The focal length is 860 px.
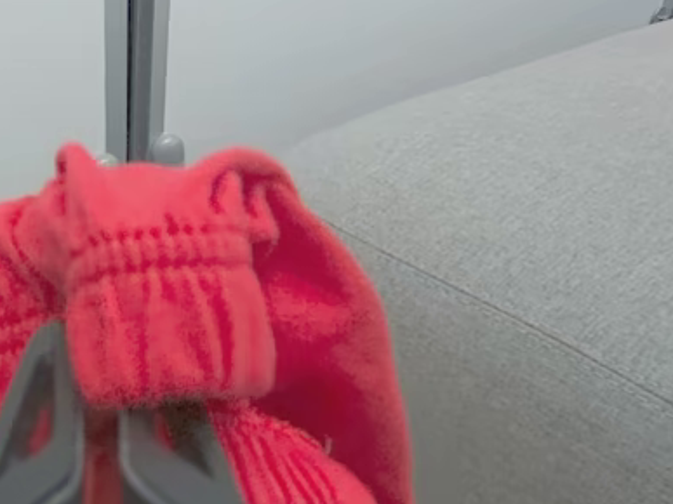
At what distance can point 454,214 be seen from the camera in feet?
1.68

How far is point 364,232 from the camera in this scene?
51.4cm

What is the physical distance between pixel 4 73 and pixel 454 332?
426 millimetres

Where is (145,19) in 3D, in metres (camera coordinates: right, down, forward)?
(-0.171, -0.211, 0.759)

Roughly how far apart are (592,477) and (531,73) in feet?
1.28

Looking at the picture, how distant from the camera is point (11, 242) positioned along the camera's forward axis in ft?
0.34

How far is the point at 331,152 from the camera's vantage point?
1.929 ft

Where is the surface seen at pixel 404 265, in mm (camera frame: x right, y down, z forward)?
(35, 7, 493)

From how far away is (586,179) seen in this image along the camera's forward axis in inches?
21.06

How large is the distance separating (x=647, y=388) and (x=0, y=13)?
0.52m

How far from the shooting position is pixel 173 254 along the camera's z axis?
0.288 feet

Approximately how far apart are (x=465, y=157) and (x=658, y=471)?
0.23 metres

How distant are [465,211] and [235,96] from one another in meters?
0.44

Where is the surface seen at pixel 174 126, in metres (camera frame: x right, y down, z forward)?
(-0.160, -0.127, 0.844)

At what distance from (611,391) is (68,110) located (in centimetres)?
50.7

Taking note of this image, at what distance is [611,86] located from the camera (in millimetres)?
677

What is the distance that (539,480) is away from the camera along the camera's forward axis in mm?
433

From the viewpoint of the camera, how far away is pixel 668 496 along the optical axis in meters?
0.40
